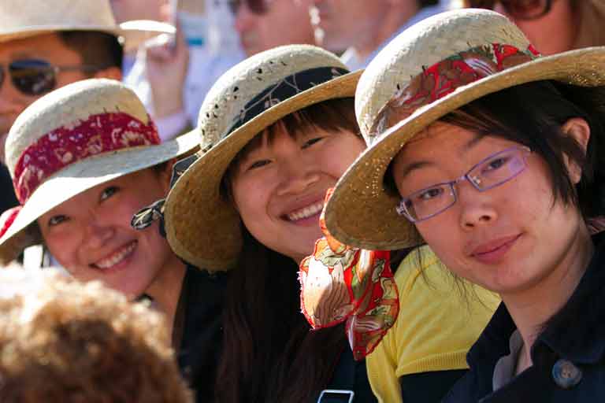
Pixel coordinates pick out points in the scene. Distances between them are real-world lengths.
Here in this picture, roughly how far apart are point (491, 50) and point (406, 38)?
0.19 m

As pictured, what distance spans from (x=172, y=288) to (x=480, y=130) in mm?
1735

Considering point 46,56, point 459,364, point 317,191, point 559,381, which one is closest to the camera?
point 559,381

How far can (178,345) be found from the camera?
3596 millimetres

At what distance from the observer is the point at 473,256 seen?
234 cm

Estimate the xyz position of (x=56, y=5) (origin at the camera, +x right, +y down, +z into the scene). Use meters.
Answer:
(-1.14, -0.91, 4.98)

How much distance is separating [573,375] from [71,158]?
2057mm

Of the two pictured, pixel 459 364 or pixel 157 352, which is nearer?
pixel 157 352

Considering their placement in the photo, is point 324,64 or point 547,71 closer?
point 547,71

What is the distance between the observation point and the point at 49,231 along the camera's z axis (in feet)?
12.1

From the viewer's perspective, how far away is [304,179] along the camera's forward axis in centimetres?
319

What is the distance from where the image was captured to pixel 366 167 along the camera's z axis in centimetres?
249

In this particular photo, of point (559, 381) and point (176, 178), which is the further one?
point (176, 178)

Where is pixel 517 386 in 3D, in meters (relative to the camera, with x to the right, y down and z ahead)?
(0.46, 0.39, 2.28)

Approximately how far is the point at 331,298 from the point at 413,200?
1.64ft

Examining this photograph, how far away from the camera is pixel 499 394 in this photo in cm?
230

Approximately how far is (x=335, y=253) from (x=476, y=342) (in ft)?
1.54

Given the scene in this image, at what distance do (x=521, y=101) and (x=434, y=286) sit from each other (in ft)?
2.25

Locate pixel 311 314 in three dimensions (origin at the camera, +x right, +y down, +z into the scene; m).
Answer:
(0.02, 0.30, 2.82)

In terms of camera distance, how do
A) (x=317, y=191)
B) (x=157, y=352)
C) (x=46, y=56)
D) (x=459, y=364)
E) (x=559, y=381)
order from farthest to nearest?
(x=46, y=56) → (x=317, y=191) → (x=459, y=364) → (x=559, y=381) → (x=157, y=352)

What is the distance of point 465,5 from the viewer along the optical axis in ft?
13.3

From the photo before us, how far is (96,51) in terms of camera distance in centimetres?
510

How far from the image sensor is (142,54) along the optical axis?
6.86 m
